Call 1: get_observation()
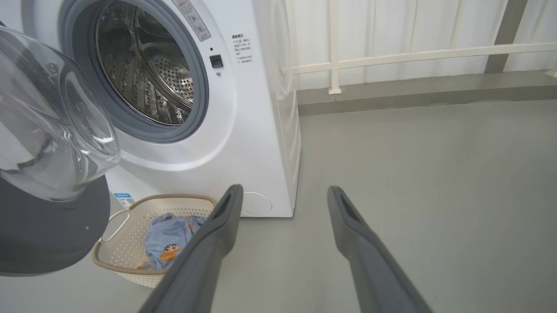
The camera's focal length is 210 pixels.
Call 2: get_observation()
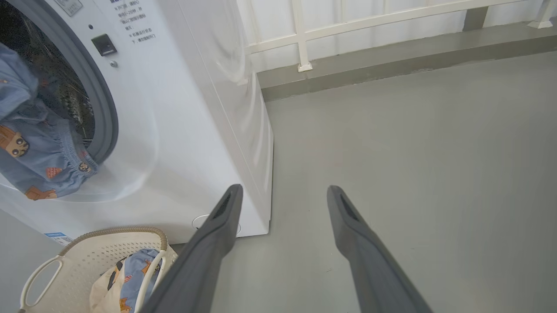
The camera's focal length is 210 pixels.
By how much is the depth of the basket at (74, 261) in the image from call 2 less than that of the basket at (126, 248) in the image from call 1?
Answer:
103 mm
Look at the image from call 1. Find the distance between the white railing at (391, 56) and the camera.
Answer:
1055 mm
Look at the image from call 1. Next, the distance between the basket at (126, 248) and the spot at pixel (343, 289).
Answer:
557 mm
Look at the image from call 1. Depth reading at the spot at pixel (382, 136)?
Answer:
898 mm
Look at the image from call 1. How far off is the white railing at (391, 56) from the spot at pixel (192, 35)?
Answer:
1029 mm
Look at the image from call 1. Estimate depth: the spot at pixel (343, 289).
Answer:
458 mm
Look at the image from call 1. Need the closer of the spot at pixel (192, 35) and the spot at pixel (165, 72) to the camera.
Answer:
the spot at pixel (192, 35)
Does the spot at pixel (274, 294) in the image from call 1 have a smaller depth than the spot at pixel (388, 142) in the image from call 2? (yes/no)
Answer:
yes
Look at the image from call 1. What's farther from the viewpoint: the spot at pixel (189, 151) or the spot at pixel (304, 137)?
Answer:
the spot at pixel (304, 137)
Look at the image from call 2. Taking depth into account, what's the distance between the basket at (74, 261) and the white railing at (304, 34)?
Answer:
1088 mm
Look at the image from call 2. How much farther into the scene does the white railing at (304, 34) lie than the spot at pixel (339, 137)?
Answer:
222 mm
